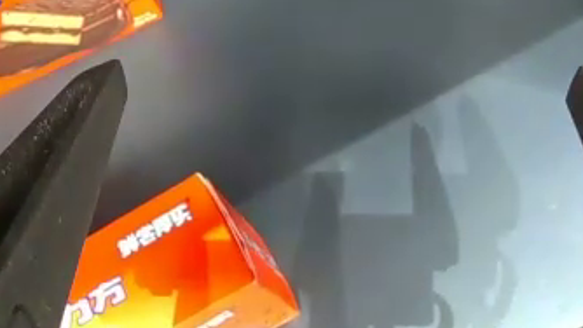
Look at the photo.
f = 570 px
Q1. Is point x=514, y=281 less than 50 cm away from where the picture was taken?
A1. yes

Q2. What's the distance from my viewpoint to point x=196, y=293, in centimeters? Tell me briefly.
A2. Looking through the camera, point x=196, y=293 is about 16.4 cm away.

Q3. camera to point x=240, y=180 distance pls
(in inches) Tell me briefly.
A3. In camera coordinates, point x=240, y=180 has a depth of 11.1 in.

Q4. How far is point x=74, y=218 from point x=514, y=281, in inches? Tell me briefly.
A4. The vector from point x=74, y=218 to point x=514, y=281 has a length of 8.2 in.

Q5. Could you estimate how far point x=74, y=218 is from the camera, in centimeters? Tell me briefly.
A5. Measured from the camera, point x=74, y=218 is 10.0 cm away.

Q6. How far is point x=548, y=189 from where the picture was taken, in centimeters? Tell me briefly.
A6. Point x=548, y=189 lies at roughly 26.5 cm from the camera.

